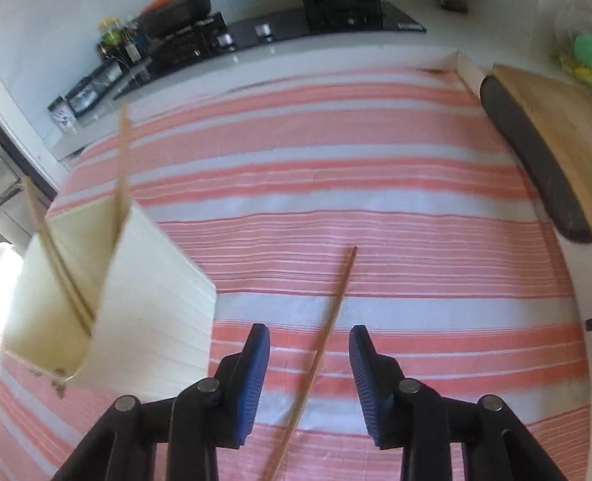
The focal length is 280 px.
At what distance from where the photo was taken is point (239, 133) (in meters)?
0.38

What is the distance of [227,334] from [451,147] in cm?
31.1

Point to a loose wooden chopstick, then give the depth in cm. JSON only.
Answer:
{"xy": [312, 371], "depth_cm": 19.3}

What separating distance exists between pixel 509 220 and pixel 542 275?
0.06 m

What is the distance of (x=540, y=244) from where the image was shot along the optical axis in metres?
0.20

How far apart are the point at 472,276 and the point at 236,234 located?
0.731 feet

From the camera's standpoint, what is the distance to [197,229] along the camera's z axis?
0.30m

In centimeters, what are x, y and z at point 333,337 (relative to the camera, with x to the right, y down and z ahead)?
(2.8, 7.3, 20.4)

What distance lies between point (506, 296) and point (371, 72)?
1.316 feet

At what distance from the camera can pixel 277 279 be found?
24.1cm

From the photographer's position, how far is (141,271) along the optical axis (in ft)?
0.49

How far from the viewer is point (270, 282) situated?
0.24m

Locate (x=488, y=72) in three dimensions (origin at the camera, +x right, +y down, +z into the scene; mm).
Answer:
(271, -249, 284)

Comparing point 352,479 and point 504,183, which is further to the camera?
point 504,183

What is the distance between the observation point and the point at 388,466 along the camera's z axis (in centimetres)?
14.3

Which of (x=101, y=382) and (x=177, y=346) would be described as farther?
(x=177, y=346)

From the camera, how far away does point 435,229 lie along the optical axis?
233 millimetres

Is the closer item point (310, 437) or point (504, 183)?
point (310, 437)
